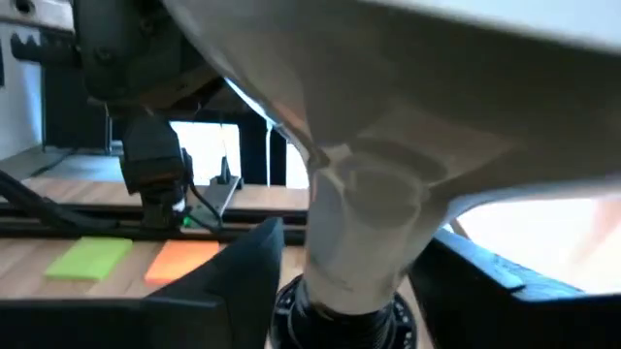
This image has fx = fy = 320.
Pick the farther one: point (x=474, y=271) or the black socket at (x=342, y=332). the black socket at (x=342, y=332)
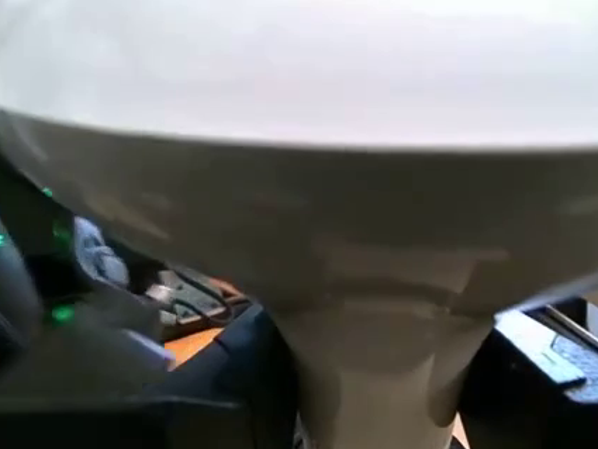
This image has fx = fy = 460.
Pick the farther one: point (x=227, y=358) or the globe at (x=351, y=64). point (x=227, y=358)
